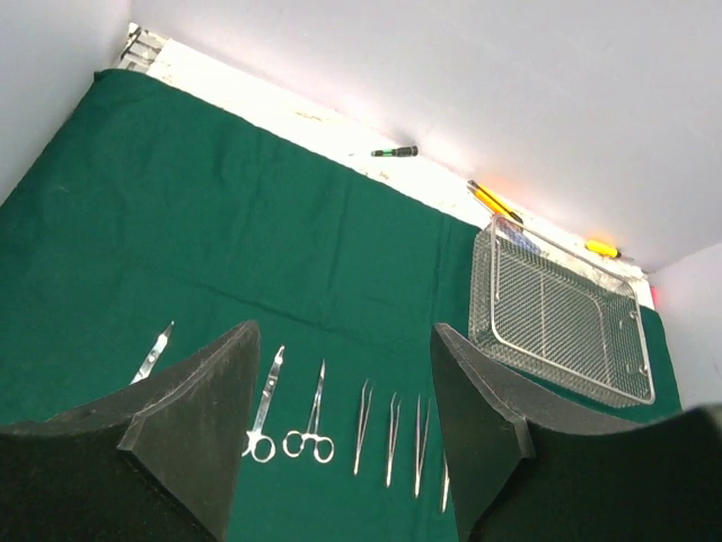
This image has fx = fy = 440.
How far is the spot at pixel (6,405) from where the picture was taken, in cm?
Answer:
around 42.0 cm
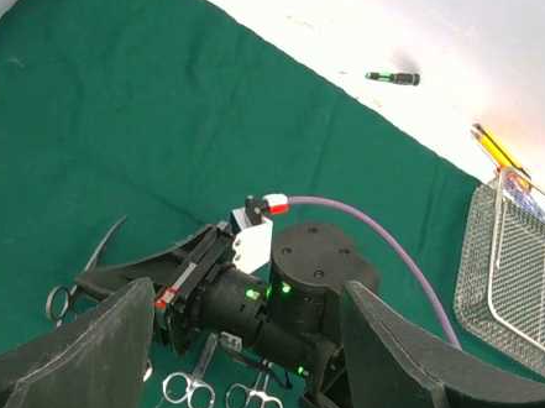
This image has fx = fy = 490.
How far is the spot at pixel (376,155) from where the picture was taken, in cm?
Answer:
around 68.0 cm
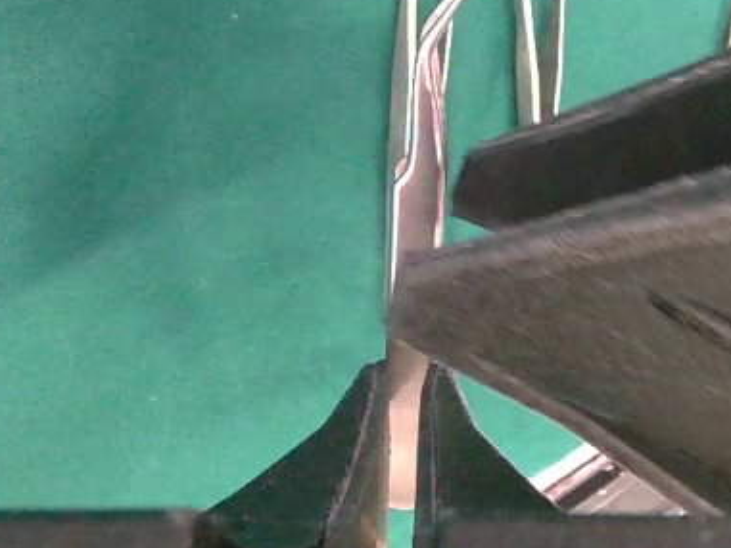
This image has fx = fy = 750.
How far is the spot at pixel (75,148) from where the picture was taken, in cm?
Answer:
around 17.7 cm
